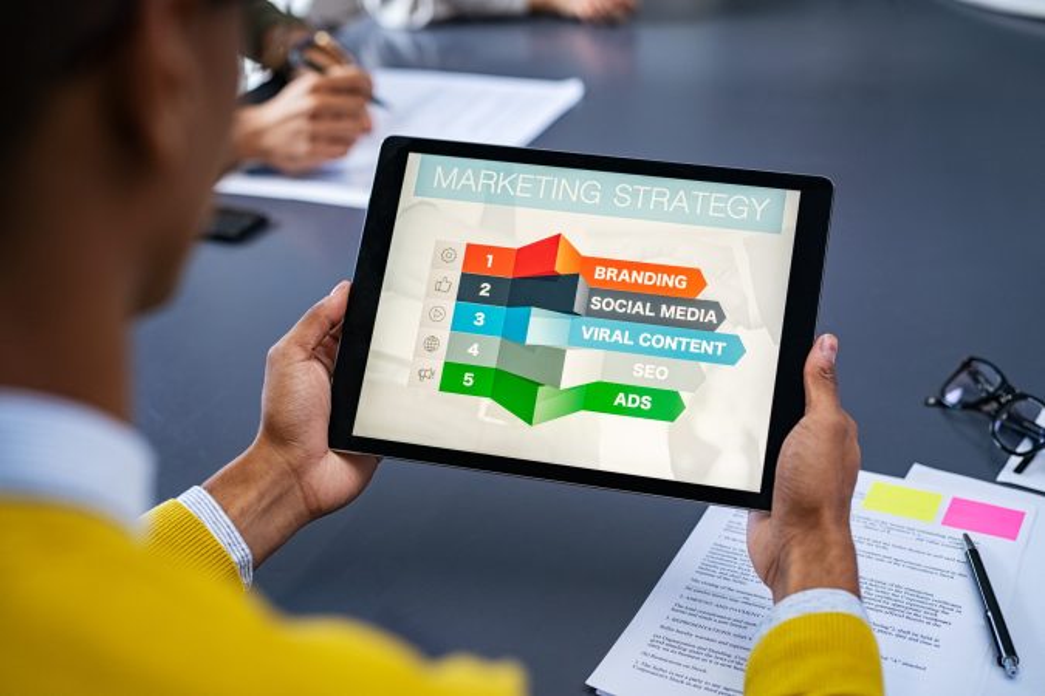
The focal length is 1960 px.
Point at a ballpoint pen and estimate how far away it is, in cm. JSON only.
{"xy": [993, 611], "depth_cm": 107.9}
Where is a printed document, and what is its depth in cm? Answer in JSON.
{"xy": [421, 118], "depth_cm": 176.2}
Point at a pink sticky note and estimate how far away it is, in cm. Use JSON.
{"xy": [983, 518], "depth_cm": 116.2}
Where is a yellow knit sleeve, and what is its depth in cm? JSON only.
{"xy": [188, 542], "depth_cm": 111.2}
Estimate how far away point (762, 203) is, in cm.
114.6
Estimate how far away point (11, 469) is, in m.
0.74
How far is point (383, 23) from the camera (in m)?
2.12
